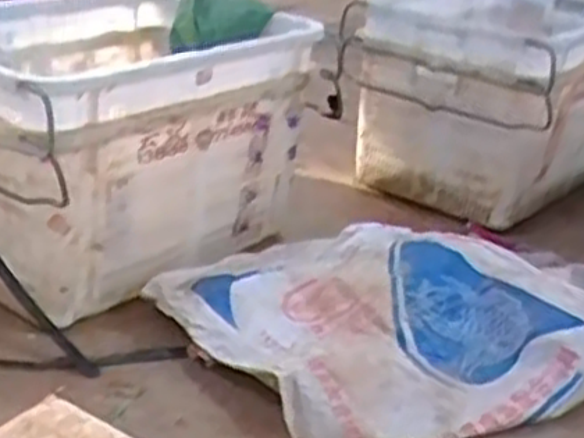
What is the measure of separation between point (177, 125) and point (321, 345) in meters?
0.399

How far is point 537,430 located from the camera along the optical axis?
1.319 metres

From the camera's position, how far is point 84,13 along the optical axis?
1788 mm

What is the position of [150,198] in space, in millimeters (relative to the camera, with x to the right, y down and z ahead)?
(-220, -33, 1473)

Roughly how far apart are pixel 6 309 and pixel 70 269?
0.160m

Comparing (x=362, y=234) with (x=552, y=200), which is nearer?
(x=362, y=234)

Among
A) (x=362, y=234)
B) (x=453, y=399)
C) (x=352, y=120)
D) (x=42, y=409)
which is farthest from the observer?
(x=352, y=120)

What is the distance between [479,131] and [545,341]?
55.4 cm

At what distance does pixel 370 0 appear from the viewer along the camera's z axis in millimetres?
1909

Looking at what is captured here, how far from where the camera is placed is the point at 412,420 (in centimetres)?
128.1

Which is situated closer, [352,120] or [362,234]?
[362,234]

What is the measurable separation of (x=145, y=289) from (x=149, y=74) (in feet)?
1.098

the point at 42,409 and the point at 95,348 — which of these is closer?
the point at 42,409

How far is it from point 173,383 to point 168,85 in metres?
0.450

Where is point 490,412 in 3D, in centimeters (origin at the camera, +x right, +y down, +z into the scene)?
(27.5, 26.9, 132.8)

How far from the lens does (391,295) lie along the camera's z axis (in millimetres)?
1467

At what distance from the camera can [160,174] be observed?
1467 mm

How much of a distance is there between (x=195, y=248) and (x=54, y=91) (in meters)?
0.465

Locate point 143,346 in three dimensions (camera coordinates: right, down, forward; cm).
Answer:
(-22.8, 19.7, 145.8)

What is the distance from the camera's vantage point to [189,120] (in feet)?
4.794

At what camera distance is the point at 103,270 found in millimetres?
1449

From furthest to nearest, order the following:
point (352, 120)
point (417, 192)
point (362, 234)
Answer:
point (352, 120) > point (417, 192) > point (362, 234)

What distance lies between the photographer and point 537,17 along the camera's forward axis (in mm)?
2262
